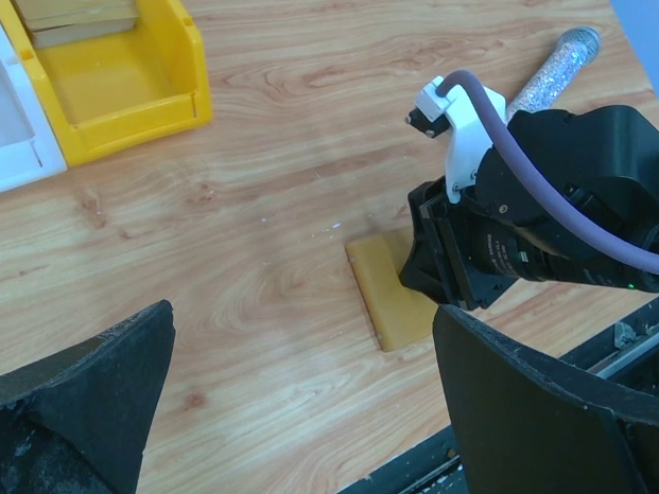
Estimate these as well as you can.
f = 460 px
The range from the camera to the yellow bin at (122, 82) is 39.3 centimetres.
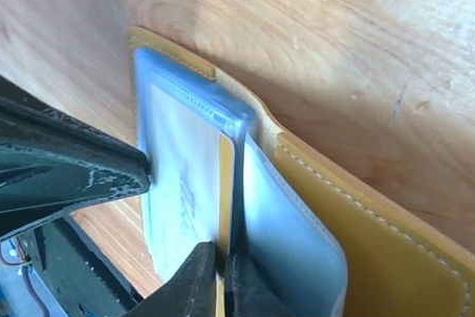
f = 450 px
The range from the camera to the card holder at (419, 280) is 9.7 centimetres.
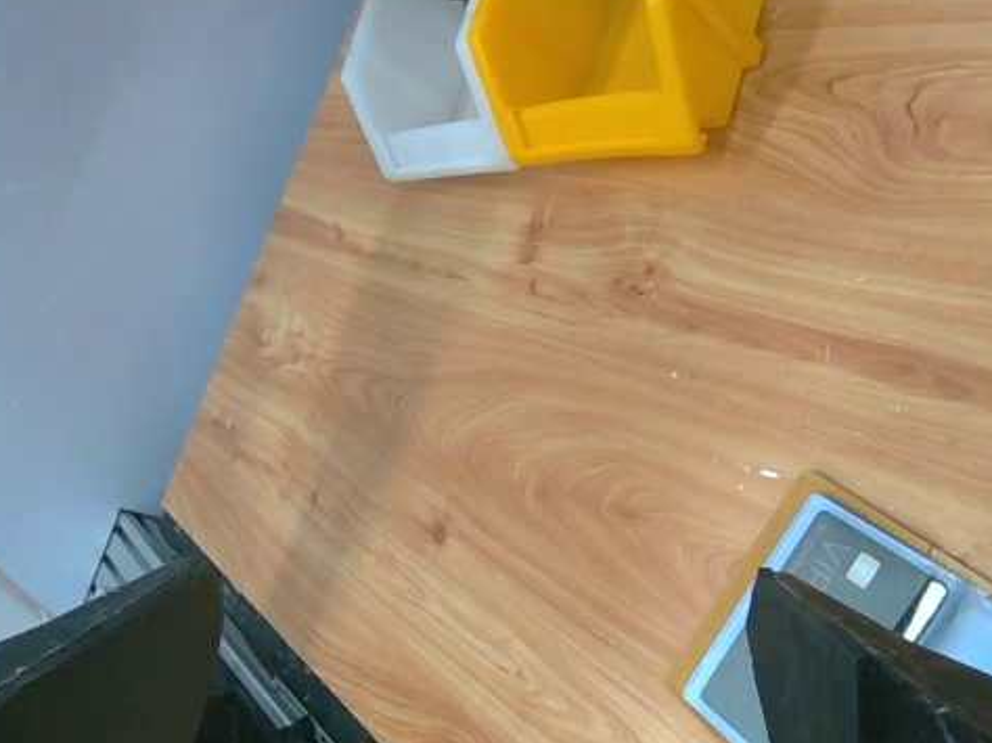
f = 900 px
The range from the camera to the yellow bin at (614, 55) is 47.6 centimetres.
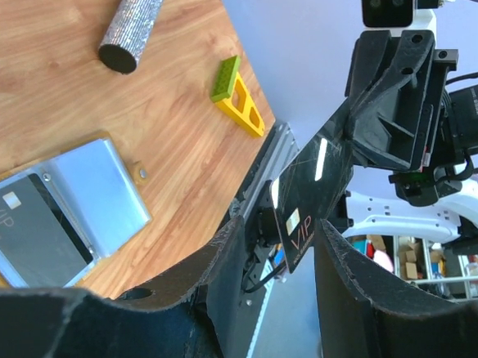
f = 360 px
The range from the camera to the black credit card at (19, 216) is 25.4 centimetres.
